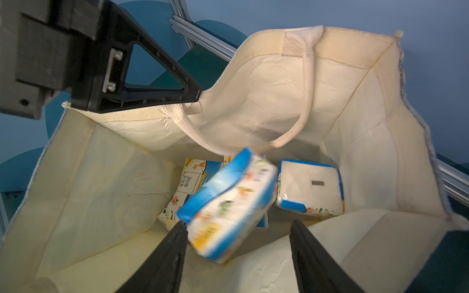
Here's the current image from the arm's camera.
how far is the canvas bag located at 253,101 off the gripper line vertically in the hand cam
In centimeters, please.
In the wrist view, the vertical jog that puts the tool tip in line with the canvas bag located at 253,101 is 2.9 centimetres up.
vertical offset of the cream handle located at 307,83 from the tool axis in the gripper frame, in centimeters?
To line the gripper up with the cream handle located at 307,83 in its own frame, it must move 5.8 centimetres up.
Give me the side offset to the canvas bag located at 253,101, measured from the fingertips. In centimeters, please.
In the left-right direction, the canvas bag located at 253,101 is displaced from the claw by 2.8 centimetres to the right.
